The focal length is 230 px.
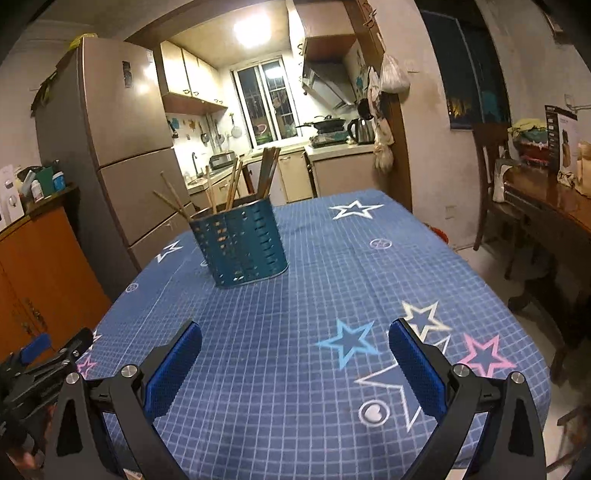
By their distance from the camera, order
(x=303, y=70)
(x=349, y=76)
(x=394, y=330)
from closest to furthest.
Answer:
1. (x=394, y=330)
2. (x=349, y=76)
3. (x=303, y=70)

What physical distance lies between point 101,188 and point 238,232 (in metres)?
0.76

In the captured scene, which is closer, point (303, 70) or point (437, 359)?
point (437, 359)

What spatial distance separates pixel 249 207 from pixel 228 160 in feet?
9.65

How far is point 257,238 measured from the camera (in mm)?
387

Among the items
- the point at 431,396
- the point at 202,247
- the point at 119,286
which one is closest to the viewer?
the point at 431,396

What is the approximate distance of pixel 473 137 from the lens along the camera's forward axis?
114.6 centimetres

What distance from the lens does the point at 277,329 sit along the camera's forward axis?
0.30 metres

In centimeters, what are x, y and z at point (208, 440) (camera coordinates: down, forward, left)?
(20.0, 15.8, 8.8)

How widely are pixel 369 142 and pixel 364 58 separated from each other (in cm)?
64.1

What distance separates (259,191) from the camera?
1.249 feet

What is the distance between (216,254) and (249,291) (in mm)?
86

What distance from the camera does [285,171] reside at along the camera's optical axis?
9.692ft

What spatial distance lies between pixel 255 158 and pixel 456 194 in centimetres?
245.3

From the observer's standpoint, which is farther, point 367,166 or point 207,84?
point 207,84

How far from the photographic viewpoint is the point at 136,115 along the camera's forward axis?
0.82 meters

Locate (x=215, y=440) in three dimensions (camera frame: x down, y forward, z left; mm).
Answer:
(198, 158, 80)

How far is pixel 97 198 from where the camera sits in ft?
2.29

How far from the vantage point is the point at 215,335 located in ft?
1.01

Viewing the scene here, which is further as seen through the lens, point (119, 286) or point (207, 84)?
point (207, 84)

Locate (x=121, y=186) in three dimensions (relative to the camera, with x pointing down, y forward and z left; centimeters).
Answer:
(-23.1, 75.2, 71.2)

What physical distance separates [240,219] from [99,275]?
1051mm

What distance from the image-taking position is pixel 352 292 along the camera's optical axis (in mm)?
327
